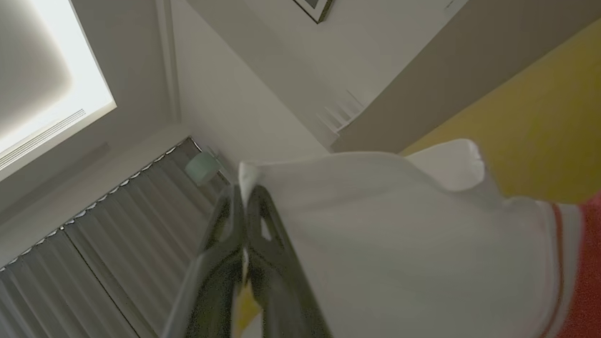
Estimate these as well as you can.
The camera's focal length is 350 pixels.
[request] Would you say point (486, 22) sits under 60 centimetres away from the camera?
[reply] No.
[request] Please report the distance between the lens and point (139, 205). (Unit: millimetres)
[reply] Around 3190 millimetres.
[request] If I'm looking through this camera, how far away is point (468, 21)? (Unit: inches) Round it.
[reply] Around 38 inches.
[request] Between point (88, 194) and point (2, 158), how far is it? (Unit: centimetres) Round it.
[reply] Around 92 centimetres.
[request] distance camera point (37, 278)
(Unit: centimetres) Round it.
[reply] Around 276 centimetres.
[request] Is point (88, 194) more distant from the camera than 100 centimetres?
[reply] Yes.
